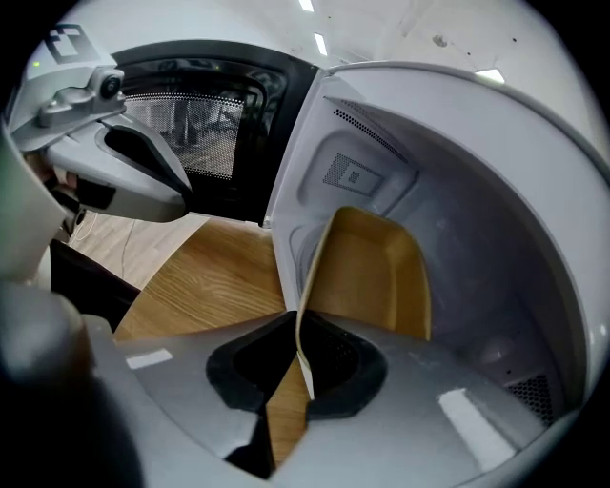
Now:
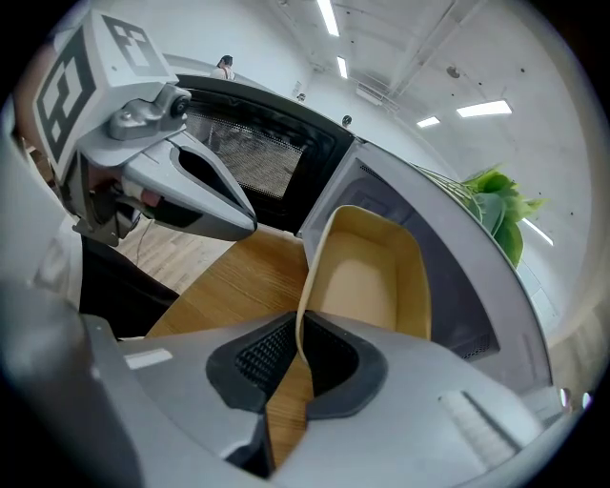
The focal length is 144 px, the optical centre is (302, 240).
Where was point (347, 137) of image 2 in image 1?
[305, 70]
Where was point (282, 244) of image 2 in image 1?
[246, 240]
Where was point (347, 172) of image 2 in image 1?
[314, 121]
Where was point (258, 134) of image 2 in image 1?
[183, 98]
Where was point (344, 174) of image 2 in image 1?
[310, 126]
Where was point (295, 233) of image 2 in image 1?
[261, 223]
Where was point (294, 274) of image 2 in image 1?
[260, 280]
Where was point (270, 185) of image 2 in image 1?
[213, 162]
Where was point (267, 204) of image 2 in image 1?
[216, 189]
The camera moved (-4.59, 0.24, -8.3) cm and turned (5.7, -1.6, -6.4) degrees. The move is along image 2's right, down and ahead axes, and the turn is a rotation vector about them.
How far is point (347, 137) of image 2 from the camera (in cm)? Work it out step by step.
In image 1: (305, 70)
Lens distortion: too large to triangulate
Depth by eye ≈ 19.1 cm
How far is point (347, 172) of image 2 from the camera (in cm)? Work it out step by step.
In image 1: (314, 121)
Lens distortion: too large to triangulate
Depth by eye ≈ 22.4 cm
